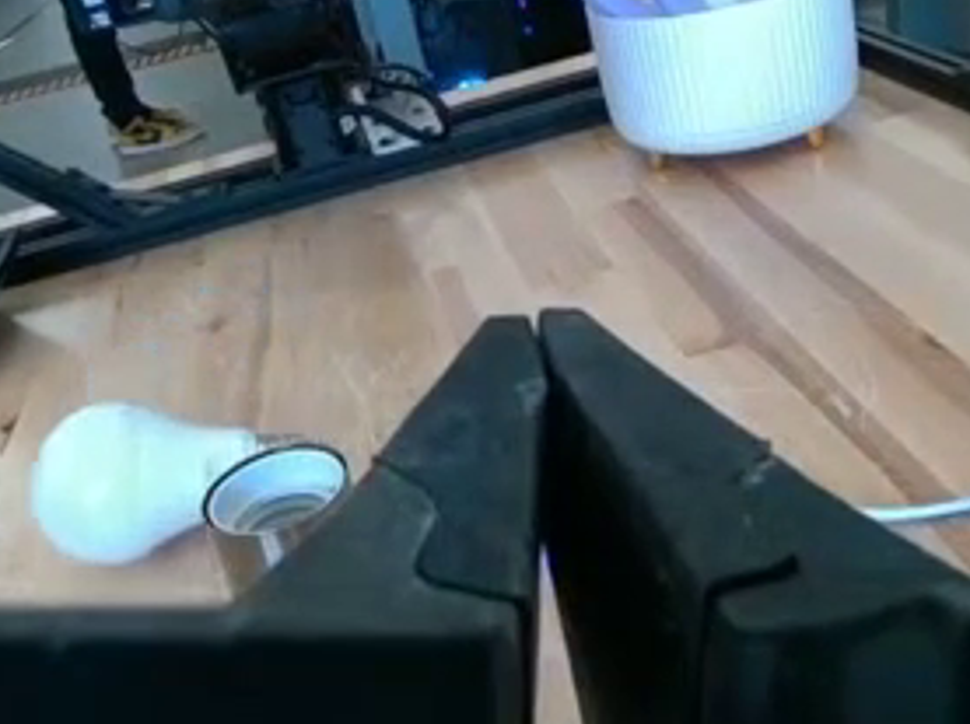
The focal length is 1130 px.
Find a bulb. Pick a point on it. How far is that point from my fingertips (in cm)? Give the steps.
Where the fingertips would meet: at (533, 390), depth ~ 10.9 cm
Bulb: at (131, 463), depth ~ 42.2 cm
Ahead = object depth - fingertip depth = 42.2 - 10.9 = 31.3 cm
Right of the fingertips ~ -12.0 cm
Down from the fingertips ~ 8.1 cm
Total distance = sqrt(ahead**2 + right**2 + down**2) = sqrt(31.3**2 + (-12.0)**2 + 8.1**2) = 34.5 cm
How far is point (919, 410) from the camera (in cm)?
38.4
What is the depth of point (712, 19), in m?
0.595
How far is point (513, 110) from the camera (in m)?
0.821
